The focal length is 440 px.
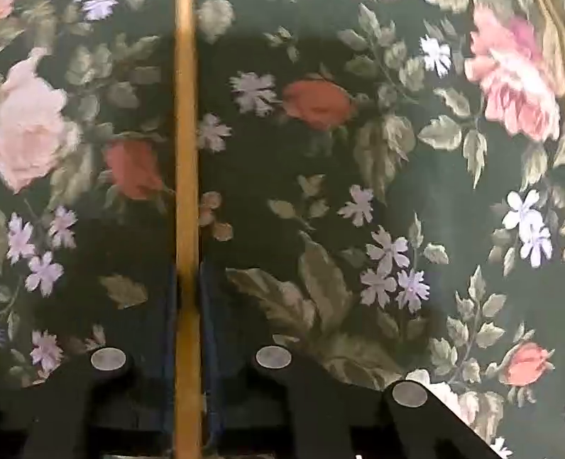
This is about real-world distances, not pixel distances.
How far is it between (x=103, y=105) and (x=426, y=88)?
0.115 m

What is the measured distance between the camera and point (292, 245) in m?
0.132

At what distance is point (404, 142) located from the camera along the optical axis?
0.143 meters

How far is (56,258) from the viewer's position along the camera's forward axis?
12.9cm

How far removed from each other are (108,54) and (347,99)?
84 mm

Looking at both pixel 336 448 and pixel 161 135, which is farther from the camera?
pixel 161 135

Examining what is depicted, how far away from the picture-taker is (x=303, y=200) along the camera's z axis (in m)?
0.133

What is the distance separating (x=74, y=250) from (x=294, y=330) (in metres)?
0.074

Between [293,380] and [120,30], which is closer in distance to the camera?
[293,380]

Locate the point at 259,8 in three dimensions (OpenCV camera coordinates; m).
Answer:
(-0.005, -0.077, 0.140)

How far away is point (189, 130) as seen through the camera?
0.422 ft

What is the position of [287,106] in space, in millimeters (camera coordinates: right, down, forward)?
(2, -39, 136)

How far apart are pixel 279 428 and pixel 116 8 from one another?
0.145 m

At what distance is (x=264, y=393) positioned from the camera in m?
0.078

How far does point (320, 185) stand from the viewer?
0.443 ft

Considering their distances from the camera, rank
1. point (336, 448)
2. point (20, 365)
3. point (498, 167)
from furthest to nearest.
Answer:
point (498, 167)
point (20, 365)
point (336, 448)

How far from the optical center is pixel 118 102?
0.132m

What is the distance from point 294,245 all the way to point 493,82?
104mm

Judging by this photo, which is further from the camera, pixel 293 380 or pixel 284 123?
pixel 284 123

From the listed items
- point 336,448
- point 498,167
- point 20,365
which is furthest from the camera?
point 498,167

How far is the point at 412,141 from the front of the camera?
144mm

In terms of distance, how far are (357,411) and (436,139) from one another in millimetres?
103

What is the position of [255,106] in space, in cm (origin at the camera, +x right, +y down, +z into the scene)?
(-0.8, -3.9, 13.4)
